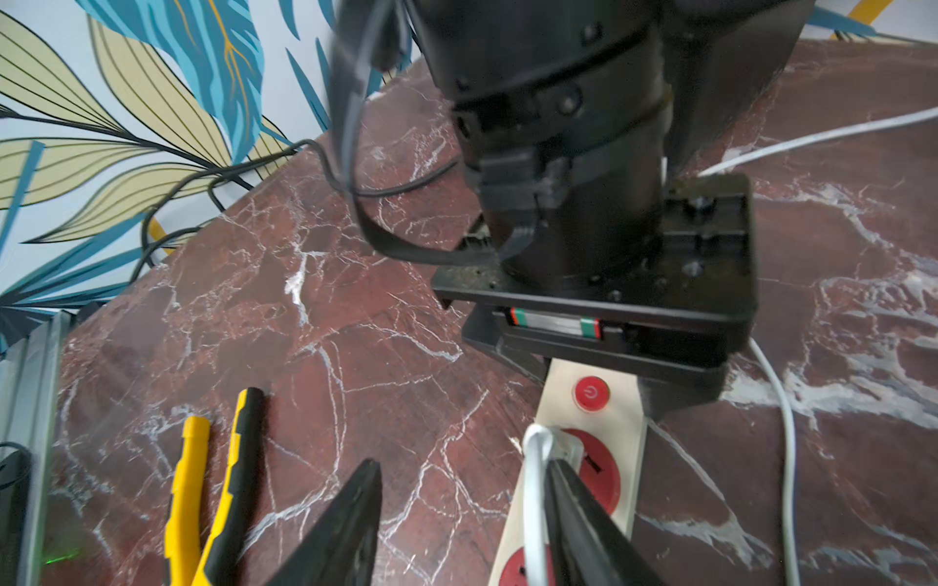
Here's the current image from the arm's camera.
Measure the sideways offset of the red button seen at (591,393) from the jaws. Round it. The horizontal offset in the image from the tool tip to the red button seen at (591,393) is 0.06 m right.
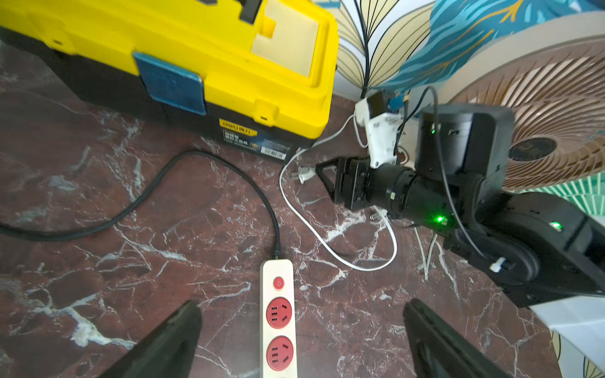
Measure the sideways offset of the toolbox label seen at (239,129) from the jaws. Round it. The horizontal offset in the image from the tool tip to the toolbox label seen at (239,129) is 0.09 m left.
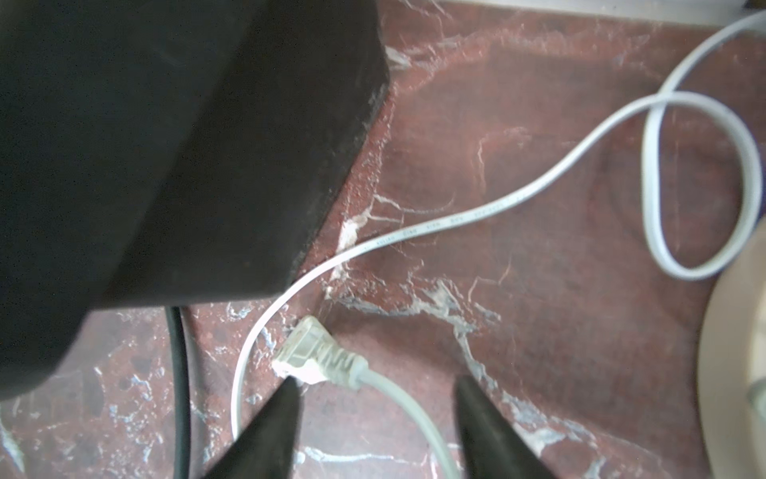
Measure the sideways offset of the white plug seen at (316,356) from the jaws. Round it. The horizontal offset in the image from the tool tip to the white plug seen at (316,356) is 0.03 m left.
